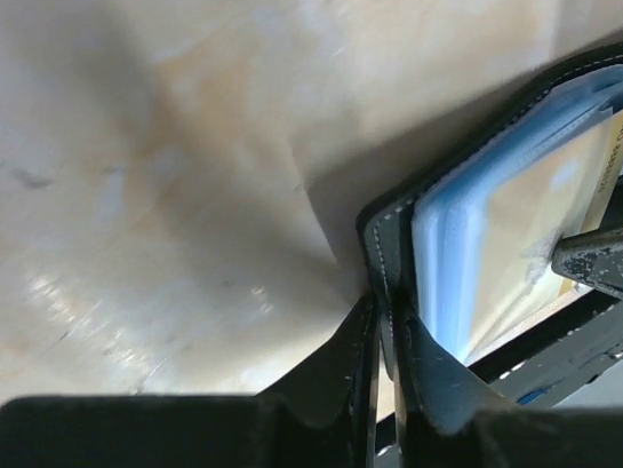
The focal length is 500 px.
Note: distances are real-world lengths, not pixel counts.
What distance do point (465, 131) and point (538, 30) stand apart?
27mm

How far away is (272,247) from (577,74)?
83 millimetres

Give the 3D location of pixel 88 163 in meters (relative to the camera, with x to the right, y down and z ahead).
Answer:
(-0.035, -0.011, 0.084)

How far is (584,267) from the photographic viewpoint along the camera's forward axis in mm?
141

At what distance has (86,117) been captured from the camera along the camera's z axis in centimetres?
7.9

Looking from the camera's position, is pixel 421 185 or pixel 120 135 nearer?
pixel 120 135

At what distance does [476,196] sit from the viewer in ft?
0.352

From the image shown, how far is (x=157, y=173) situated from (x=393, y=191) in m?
0.053

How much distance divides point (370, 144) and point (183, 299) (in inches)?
2.10

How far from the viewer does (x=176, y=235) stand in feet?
0.331

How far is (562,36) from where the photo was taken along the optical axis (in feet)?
0.350

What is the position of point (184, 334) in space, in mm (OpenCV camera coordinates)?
(-30, 24, 122)

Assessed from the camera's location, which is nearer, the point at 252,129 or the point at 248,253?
the point at 252,129

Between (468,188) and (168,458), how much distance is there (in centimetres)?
8.7

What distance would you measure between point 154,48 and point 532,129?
3.13 inches

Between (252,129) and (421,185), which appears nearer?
(252,129)

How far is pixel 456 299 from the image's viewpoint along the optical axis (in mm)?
132

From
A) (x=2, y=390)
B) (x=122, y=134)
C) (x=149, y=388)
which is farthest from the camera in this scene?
(x=149, y=388)

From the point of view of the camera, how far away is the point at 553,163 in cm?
11.2

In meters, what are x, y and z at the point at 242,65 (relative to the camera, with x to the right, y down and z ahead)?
(-0.011, -0.027, 0.083)

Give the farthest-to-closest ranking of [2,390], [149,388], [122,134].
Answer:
[149,388], [2,390], [122,134]

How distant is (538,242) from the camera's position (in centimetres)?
13.6

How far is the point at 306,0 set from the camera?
0.080m
